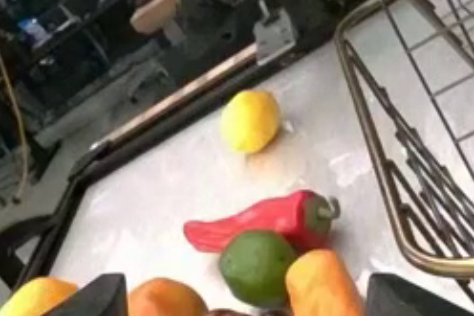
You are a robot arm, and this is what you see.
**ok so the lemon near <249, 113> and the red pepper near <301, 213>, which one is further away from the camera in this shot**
the lemon

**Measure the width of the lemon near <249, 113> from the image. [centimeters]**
~5.2 centimeters

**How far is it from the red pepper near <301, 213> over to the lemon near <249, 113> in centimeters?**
~19.6 centimeters

